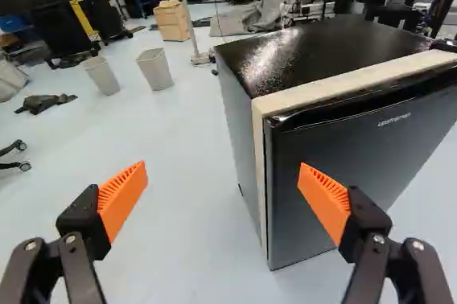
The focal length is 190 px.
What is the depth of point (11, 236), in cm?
106.6
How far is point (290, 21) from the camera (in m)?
2.234
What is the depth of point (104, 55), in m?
3.517
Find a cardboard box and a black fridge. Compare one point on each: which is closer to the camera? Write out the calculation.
Cardboard box: at (170, 14), depth ≈ 314.6 cm
Black fridge: at (379, 96), depth ≈ 32.0 cm
Comparison: 32.0 < 314.6
Closer: black fridge
